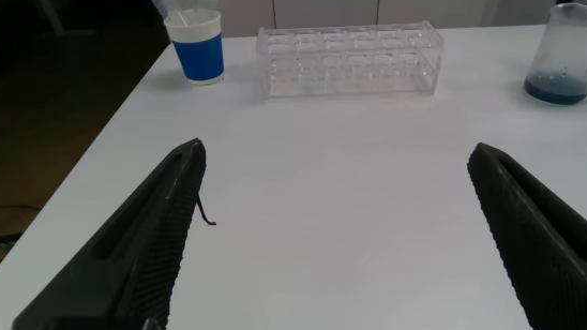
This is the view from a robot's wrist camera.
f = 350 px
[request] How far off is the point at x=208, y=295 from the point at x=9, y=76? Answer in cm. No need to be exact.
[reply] 296 centimeters
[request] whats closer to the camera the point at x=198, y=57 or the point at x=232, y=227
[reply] the point at x=232, y=227
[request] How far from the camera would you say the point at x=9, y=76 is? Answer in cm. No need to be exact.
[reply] 243 centimeters
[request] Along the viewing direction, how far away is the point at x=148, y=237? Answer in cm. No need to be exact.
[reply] 8 centimeters
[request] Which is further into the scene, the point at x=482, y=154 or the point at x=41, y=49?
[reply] the point at x=41, y=49
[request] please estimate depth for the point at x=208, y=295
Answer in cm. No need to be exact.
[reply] 27 centimeters
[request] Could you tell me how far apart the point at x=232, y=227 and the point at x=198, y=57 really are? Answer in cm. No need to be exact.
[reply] 29 centimeters
